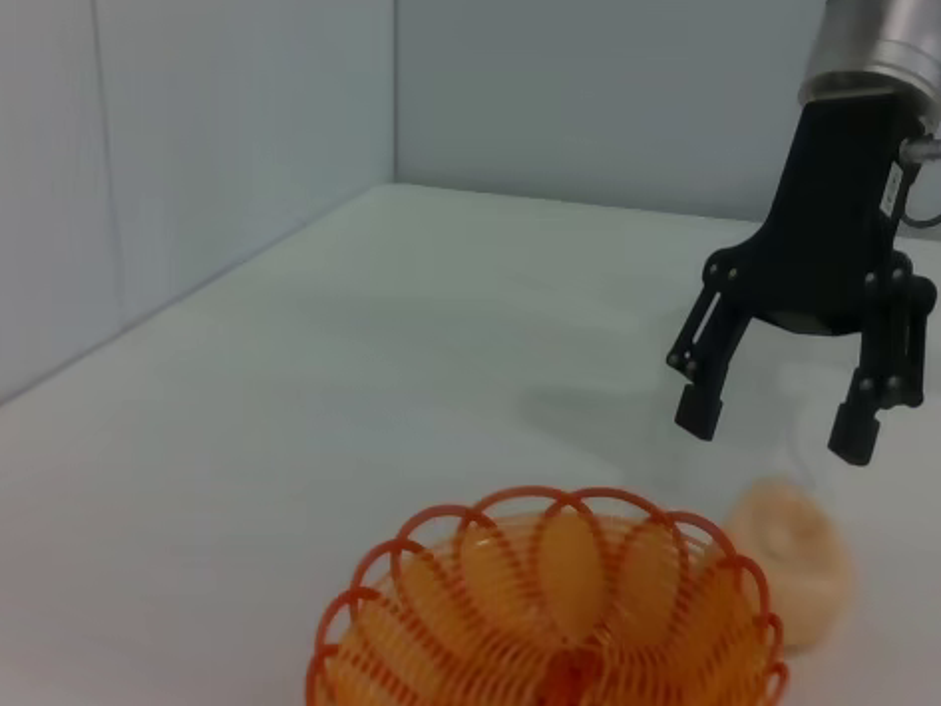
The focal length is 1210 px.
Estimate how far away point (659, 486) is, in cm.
55.2
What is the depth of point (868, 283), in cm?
45.7
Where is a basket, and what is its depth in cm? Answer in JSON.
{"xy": [552, 641], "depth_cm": 41.4}
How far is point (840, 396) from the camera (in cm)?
64.6
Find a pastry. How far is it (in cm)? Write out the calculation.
Location: (792, 555)
Opposite edges: (756, 480), (832, 629)
Size in the image = sqrt((832 - 756)**2 + (629 - 480)**2) = 167 px
Physical size ~ 5.9 cm
Depth = focal length * physical size / size in the image = 1210 * 5.9 / 167 = 42.7 cm
